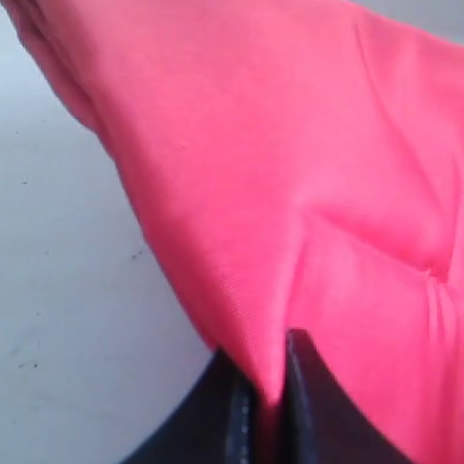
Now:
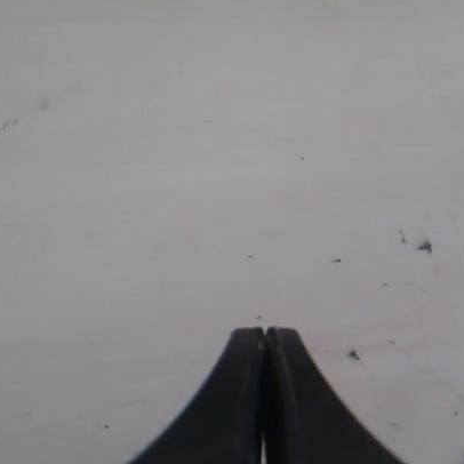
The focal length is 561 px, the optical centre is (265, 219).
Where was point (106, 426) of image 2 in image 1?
out of view
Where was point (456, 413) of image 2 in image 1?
out of view
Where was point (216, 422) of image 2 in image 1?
on the gripper
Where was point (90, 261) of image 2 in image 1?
hidden
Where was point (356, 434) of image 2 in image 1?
on the gripper
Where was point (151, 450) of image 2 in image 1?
on the gripper
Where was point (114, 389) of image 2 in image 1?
out of view
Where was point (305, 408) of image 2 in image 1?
on the gripper
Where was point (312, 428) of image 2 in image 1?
on the gripper
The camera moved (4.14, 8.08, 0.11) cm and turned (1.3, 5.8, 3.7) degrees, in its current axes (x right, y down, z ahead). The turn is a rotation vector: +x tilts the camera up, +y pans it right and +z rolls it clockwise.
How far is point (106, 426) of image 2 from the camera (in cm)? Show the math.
Same point in image 1: out of view, so can't triangulate
Estimated depth ≈ 25.2 cm
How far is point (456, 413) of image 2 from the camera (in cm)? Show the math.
Same point in image 1: out of view, so can't triangulate
Estimated depth ≈ 27.2 cm
